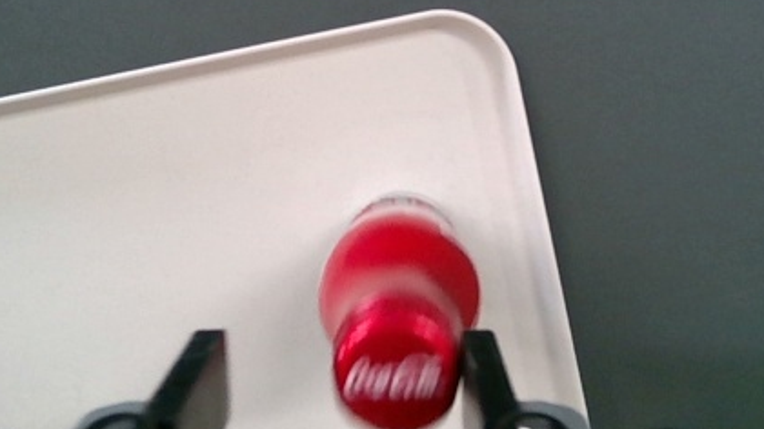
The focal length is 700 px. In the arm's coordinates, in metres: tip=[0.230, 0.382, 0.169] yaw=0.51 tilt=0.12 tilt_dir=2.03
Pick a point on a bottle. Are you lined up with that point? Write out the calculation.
Bottle: pixel (401, 322)
Spot straight below the gripper: (333, 363)
Error right in the image: about 0.014 m
Error up in the image: about 0.011 m
Image right, in the arm's axes = (cos(yaw), sin(yaw)) = (cos(0.51), sin(0.51)) = (0.873, 0.488)
Image up, in the arm's axes = (-sin(yaw), cos(yaw)) = (-0.488, 0.873)
Move = error right * image right + error up * image up = 0.014 * (0.873, 0.488) + 0.011 * (-0.488, 0.873) = (0.007, 0.016) m
Goal = tip + move = (0.230, 0.382) + (0.007, 0.016) = (0.237, 0.398) m
Distance to move = sqrt(0.007^2 + 0.016^2) = 0.017 m
Lined up (within 0.02 m)? 0.017 < 0.02, so yes
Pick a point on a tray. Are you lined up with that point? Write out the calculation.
Tray: pixel (62, 233)
Spot straight below the gripper: (333, 363)
Error right in the image: about -0.139 m
Error up in the image: about 0.002 m
Image right, in the arm's axes = (cos(yaw), sin(yaw)) = (cos(0.51), sin(0.51)) = (0.873, 0.488)
Image up, in the arm's axes = (-sin(yaw), cos(yaw)) = (-0.488, 0.873)
Move = error right * image right + error up * image up = -0.139 * (0.873, 0.488) + 0.002 * (-0.488, 0.873) = (-0.122, -0.066) m
Goal = tip + move = (0.230, 0.382) + (-0.122, -0.066) = (0.108, 0.316) m
Distance to move = sqrt((-0.122)^2 + (-0.066)^2) = 0.139 m
Lined up (within 0.02 m)? 0.139 >= 0.02, so no
